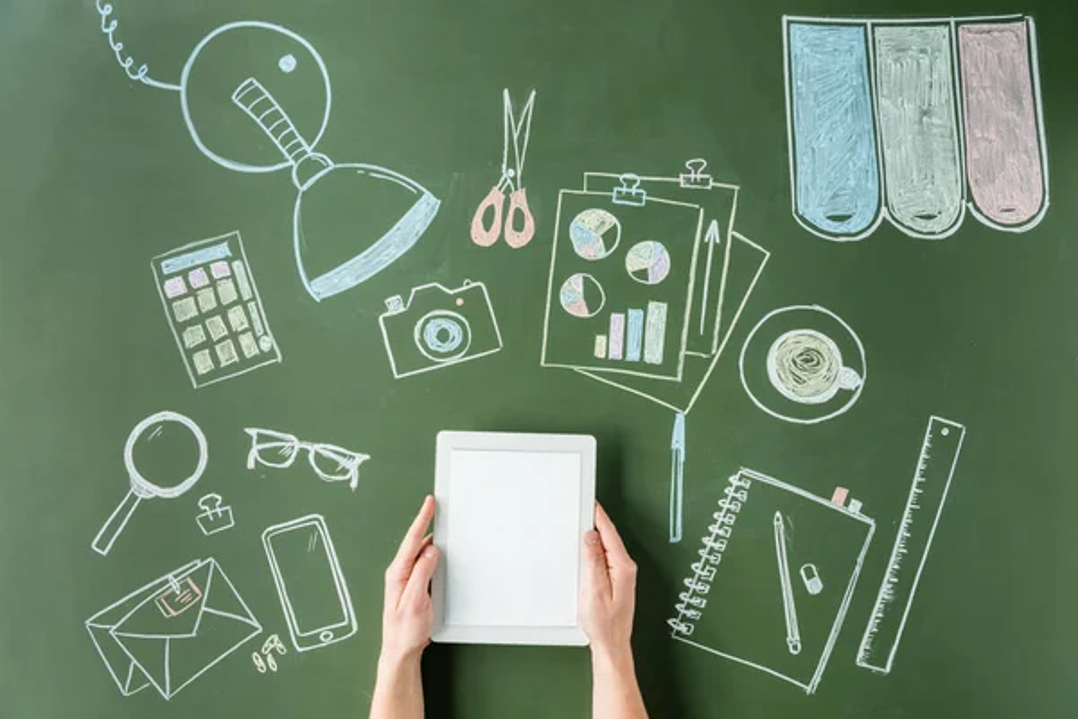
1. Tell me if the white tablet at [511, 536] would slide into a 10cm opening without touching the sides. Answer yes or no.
no
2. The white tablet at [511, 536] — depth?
about 103cm
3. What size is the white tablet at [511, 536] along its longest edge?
about 24cm
